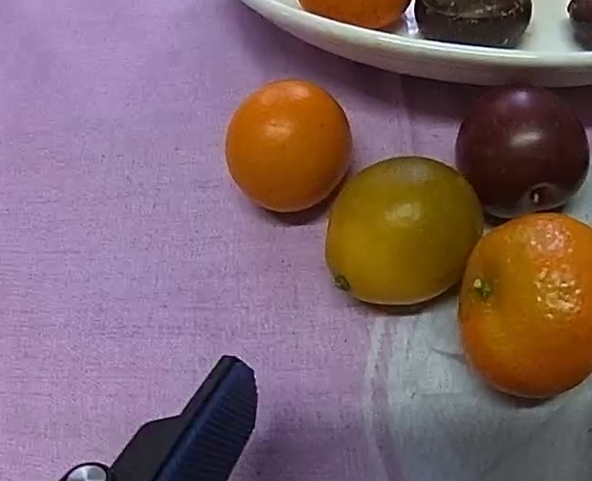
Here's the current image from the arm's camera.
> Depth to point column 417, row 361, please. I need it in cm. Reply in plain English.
Close to 14.4 centimetres.
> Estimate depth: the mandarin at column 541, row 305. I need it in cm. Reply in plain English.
Its depth is about 11.0 centimetres.
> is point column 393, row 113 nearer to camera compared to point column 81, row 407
No
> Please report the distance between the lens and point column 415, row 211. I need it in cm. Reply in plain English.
Somewhere near 13.4 centimetres.
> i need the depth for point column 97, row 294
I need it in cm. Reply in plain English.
The depth is 17.1 centimetres.
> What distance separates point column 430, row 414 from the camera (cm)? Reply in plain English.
Maybe 13.6 centimetres.
